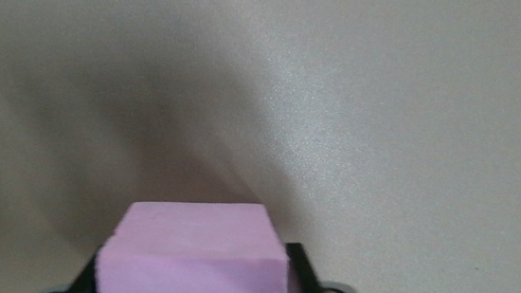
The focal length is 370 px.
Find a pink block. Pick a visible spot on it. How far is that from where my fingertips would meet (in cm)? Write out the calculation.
Where the fingertips would meet: pixel (202, 258), depth ≈ 16.4 cm
Pink block: pixel (191, 274), depth ≈ 11.6 cm
Forward = object depth − fingertip depth = 11.6 − 16.4 = -4.8 cm
Right of the fingertips ≈ 0.0 cm
Down from the fingertips ≈ -1.2 cm
Straight-line distance = √(forward² + right² + down²) = √((-4.8)² + 0.0² + (-1.2)²) = 4.9 cm
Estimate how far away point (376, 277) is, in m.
0.179
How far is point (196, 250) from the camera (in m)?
0.121
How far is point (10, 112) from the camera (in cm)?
16.9
